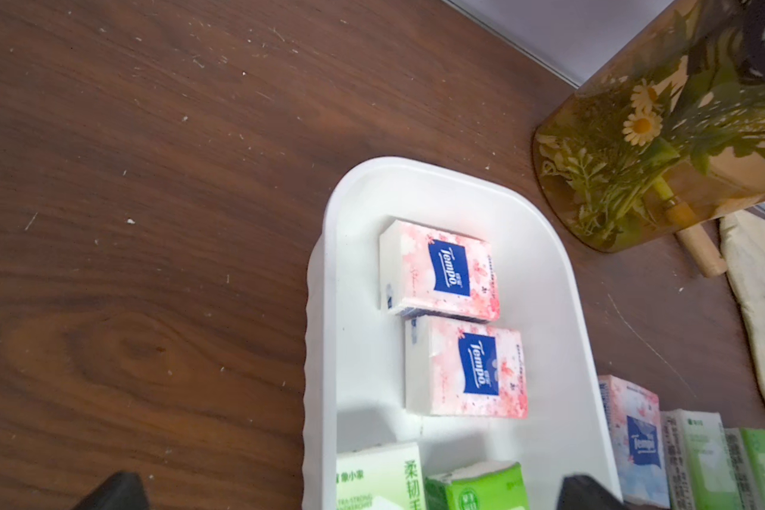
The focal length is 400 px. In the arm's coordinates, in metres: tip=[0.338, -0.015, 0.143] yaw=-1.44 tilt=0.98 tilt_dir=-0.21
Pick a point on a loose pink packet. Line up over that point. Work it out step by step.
Loose pink packet: pixel (635, 449)
Where the gripper would land: (247, 470)
Offset right in the image ≈ 0.260 m
Offset up in the image ≈ 0.008 m
Image right, in the arm's axes = (cos(yaw), sin(yaw)) = (cos(-1.44), sin(-1.44)) = (0.130, -0.991)
Image up, in the arm's axes = (-sin(yaw), cos(yaw)) = (0.991, 0.130)
Move = offset right × image right + offset up × image up = 0.260 × (0.130, -0.991) + 0.008 × (0.991, 0.130) = (0.042, -0.257) m
Goal = tip + move = (0.338, -0.015) + (0.042, -0.257) = (0.380, -0.272) m
Distance to move = √(0.042² + (-0.257)²) = 0.260 m
Already lined up (within 0.02 m)? 0.260 ≥ 0.02, so no
